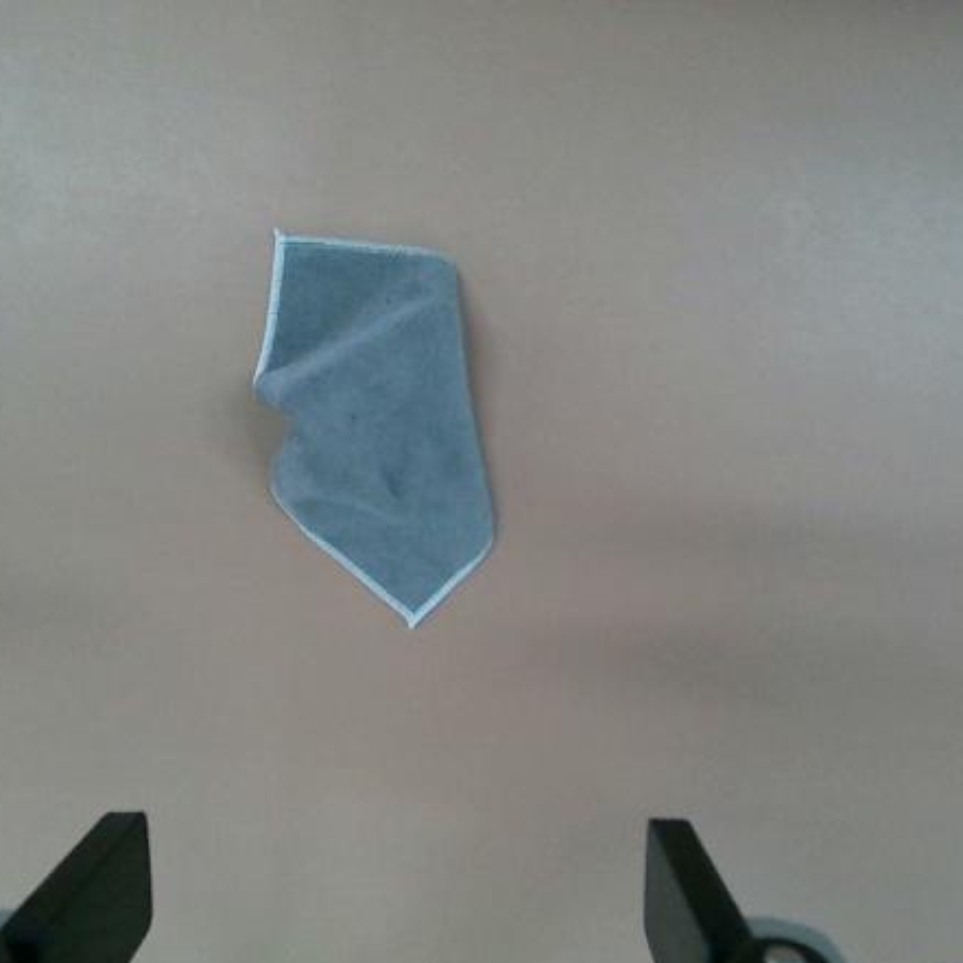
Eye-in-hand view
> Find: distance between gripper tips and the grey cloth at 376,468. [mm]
397
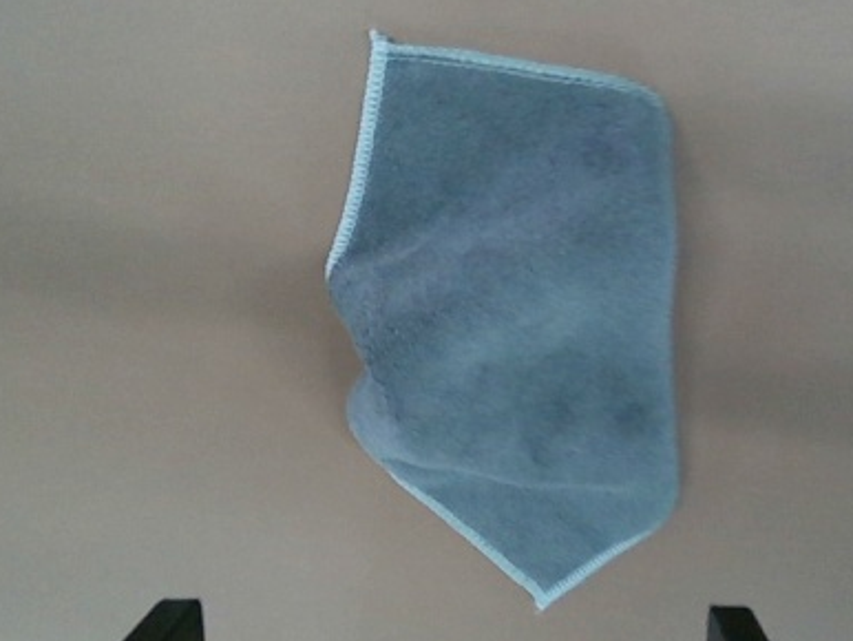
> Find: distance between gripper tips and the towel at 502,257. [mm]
188
